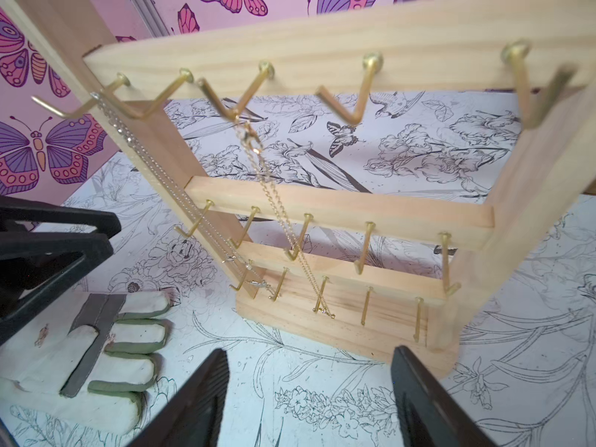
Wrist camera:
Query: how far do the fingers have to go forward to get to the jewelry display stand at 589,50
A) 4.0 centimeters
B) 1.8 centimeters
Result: B
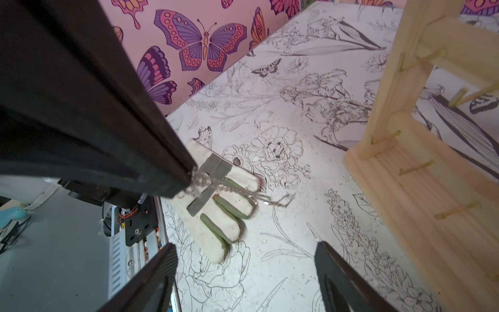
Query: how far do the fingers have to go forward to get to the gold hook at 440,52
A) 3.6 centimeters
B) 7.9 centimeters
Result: B
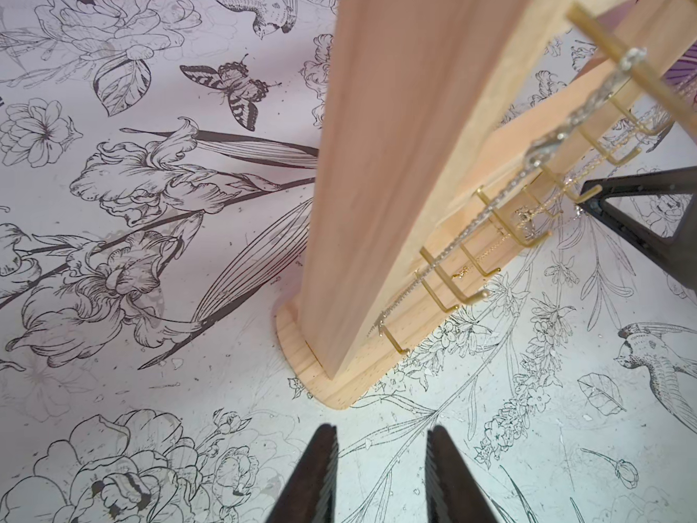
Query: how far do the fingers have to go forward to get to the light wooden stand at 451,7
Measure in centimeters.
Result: 1.2 centimeters
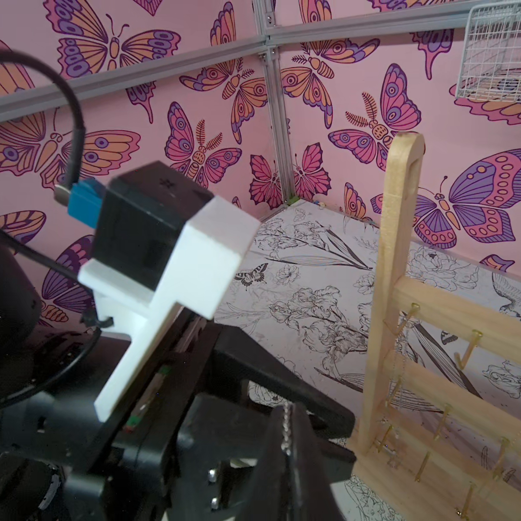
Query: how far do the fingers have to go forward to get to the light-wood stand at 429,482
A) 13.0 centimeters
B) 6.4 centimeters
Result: A
